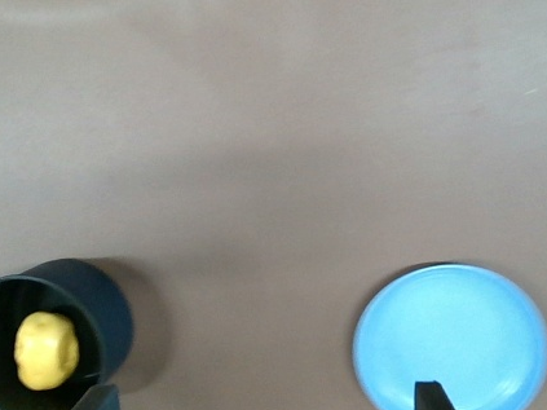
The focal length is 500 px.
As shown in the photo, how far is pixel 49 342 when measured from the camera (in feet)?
1.865

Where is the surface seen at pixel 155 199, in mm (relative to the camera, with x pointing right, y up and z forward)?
(-134, 6, 583)

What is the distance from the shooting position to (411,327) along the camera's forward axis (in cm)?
54.4

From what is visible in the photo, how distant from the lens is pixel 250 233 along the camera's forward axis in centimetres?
56.9

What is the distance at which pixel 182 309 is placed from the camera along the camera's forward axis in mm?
601

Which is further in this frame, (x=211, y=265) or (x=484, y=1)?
(x=211, y=265)

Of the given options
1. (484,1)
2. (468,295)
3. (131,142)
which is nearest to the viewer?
(484,1)

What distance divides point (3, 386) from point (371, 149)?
0.487 m

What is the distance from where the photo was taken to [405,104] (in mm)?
511

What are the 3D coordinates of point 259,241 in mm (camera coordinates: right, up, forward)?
(-16, -41, 568)

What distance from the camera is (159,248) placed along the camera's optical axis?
593 millimetres

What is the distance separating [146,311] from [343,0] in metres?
0.417

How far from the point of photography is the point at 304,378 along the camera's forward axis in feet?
1.927

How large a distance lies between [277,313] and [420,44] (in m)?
0.332

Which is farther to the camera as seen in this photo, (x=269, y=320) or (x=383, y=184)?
(x=269, y=320)

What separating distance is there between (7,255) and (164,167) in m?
0.239

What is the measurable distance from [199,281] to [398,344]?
0.239m

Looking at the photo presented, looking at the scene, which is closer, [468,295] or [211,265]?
[468,295]

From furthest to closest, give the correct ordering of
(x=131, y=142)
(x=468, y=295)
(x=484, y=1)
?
(x=131, y=142) → (x=468, y=295) → (x=484, y=1)

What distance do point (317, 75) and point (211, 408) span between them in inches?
16.38

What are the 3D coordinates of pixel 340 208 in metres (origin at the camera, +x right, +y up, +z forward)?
(0.074, -0.004, 0.543)

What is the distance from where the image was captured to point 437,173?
1.696 ft

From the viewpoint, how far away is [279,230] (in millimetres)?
561
